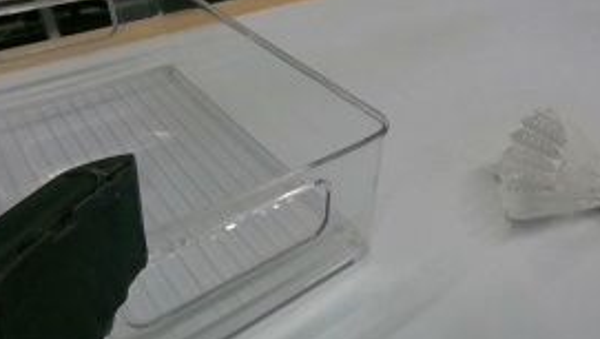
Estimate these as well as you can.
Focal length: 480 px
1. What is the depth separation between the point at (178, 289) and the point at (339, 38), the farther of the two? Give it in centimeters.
21.8 centimeters
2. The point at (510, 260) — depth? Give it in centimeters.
24.0 centimeters
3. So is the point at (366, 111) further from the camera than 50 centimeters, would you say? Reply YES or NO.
NO
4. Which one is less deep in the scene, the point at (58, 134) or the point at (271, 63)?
The point at (271, 63)
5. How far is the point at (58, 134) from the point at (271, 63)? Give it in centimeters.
16.3 centimeters
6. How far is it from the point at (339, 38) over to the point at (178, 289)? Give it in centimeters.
29.8 centimeters
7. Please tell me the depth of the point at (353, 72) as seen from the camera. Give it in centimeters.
39.8 centimeters
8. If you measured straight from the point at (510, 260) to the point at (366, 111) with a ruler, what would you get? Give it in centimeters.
11.2 centimeters
